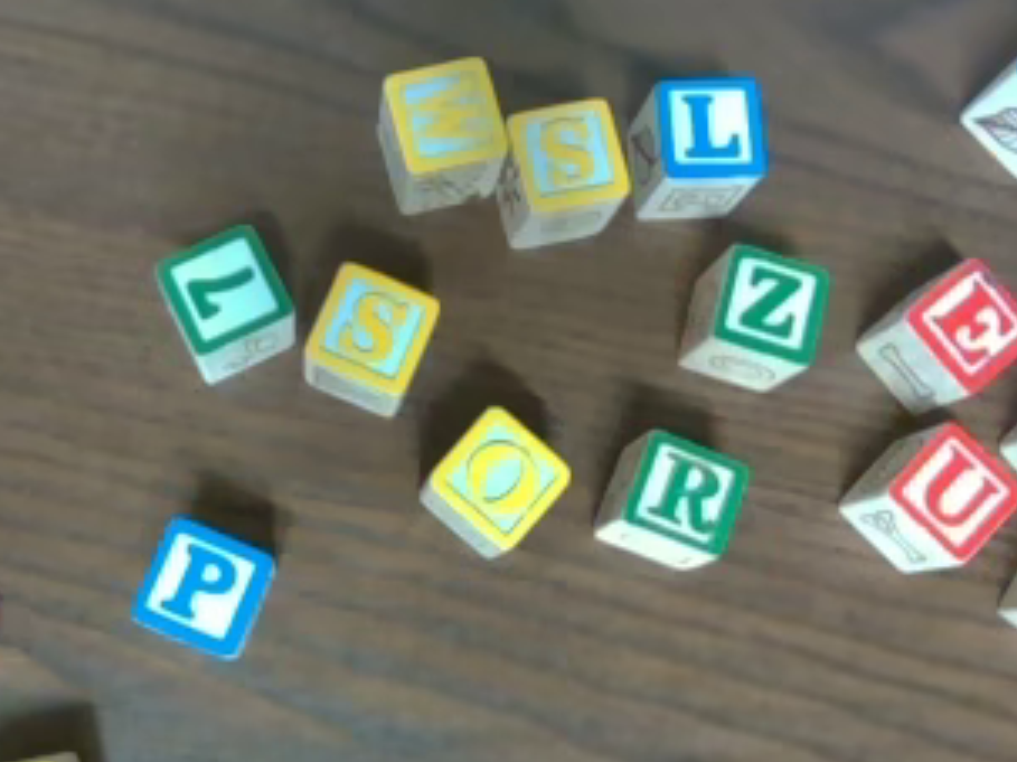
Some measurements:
A gripper closing on the yellow block at pixel (565, 139) needs an opening of about three centimetres.
